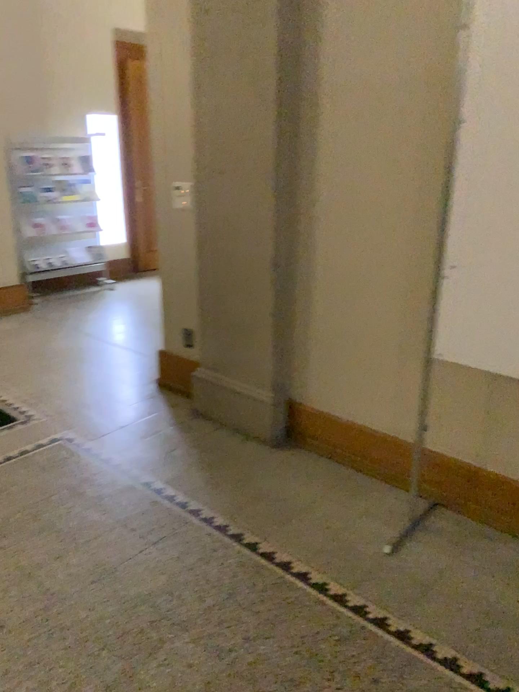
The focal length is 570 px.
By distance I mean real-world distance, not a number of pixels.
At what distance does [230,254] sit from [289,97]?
0.78 metres

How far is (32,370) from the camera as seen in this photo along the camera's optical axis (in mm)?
3904

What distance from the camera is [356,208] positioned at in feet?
8.06

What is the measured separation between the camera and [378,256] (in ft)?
8.01

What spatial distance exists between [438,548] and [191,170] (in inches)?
82.9

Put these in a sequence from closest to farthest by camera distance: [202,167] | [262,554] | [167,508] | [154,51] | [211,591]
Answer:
[211,591], [262,554], [167,508], [202,167], [154,51]

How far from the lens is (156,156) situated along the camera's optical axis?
3.22m

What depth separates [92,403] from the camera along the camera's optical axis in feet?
11.2

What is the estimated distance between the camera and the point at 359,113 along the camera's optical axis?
2340 mm

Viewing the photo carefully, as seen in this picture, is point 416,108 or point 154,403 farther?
point 154,403

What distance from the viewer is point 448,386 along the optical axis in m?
2.35

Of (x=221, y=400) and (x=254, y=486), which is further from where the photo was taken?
(x=221, y=400)

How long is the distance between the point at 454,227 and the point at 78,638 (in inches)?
70.2

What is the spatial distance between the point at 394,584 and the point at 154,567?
0.86m

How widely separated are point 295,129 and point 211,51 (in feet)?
1.91

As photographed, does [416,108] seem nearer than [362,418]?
Yes

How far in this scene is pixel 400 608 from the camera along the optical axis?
1.90 meters

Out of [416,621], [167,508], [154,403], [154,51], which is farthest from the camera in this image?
[154,403]

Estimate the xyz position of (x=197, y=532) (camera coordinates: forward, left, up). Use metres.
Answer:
(2.28, 0.24, -0.77)

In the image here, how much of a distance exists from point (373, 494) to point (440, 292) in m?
1.02

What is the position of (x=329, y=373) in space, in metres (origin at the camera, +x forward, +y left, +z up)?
(2.76, -0.35, -0.17)

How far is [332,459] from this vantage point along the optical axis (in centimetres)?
280

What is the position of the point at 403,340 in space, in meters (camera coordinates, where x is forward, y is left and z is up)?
(2.46, -0.62, -0.01)
